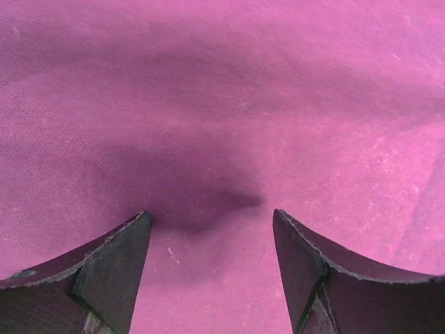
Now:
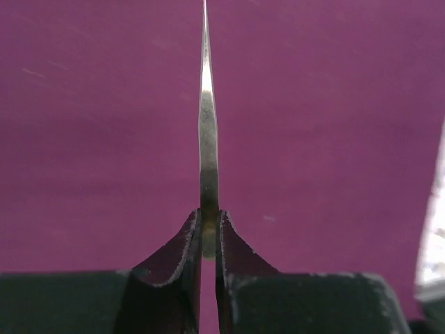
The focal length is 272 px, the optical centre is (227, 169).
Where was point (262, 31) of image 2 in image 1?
out of view
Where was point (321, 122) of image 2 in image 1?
out of view
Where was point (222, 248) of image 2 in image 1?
on the gripper
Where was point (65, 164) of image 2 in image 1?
[210, 77]
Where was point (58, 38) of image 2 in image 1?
out of view
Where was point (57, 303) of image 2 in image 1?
on the gripper
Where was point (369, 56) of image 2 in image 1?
out of view
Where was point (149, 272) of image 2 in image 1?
on the gripper
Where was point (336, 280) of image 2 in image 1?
on the gripper
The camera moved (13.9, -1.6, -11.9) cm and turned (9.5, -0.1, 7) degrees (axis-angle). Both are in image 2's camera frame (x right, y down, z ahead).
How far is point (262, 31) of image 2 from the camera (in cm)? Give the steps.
In image 1: out of view, so can't triangulate
Estimated depth ≈ 27.3 cm
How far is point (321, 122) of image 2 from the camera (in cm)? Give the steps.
In image 1: out of view, so can't triangulate
Estimated depth ≈ 31.6 cm
